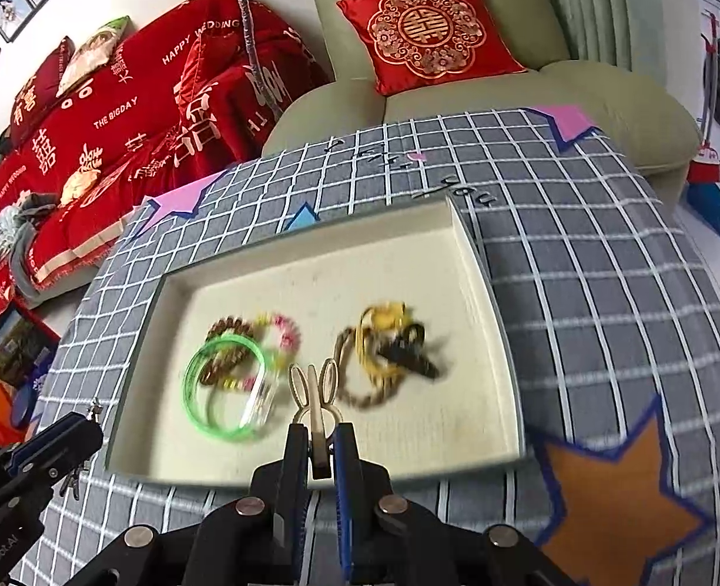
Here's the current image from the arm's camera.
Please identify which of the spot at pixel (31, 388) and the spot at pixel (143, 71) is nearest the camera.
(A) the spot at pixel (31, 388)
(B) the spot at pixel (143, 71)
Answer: (A) the spot at pixel (31, 388)
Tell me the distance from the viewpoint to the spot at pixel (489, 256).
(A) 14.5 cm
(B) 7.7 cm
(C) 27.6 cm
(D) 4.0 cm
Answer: (C) 27.6 cm
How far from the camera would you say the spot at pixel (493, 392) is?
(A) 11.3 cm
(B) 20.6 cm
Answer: (B) 20.6 cm
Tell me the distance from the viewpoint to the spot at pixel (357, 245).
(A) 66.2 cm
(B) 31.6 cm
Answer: (B) 31.6 cm
